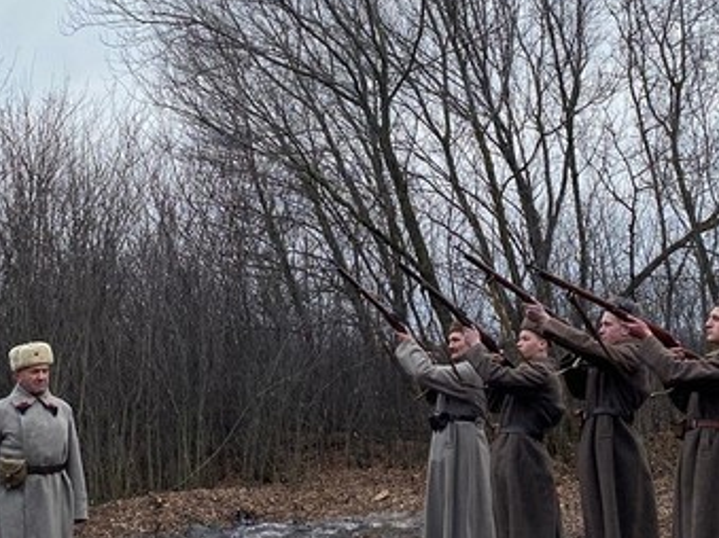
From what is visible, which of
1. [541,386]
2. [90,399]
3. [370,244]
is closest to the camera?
[541,386]

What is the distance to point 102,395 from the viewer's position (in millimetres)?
13406

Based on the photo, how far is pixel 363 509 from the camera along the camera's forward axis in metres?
13.1

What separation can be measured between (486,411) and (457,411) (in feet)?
0.63

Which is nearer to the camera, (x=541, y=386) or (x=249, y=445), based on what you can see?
(x=541, y=386)

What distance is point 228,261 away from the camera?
50.9ft

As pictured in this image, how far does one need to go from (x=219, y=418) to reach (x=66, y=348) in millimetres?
2426

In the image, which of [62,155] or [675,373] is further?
[62,155]

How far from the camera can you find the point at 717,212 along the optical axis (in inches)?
620

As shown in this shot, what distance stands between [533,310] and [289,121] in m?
9.01

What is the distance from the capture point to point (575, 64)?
15.7m

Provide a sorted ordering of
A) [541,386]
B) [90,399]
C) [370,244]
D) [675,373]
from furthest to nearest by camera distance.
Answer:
1. [370,244]
2. [90,399]
3. [541,386]
4. [675,373]

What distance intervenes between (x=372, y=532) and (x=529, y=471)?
427 centimetres

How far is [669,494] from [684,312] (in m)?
3.86

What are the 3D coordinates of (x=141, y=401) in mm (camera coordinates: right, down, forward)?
(-2401, 1455, 13888)

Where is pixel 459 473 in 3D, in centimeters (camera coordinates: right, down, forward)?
(61, 125, 772)

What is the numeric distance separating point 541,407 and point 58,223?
8009mm

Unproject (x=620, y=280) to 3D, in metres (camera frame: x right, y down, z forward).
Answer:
(3.41, 0.15, 16.34)

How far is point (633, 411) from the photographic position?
644 centimetres

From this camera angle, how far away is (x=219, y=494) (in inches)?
543

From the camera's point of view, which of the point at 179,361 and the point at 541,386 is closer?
the point at 541,386

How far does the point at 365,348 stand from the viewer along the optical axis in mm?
16515

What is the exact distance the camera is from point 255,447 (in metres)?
15.0
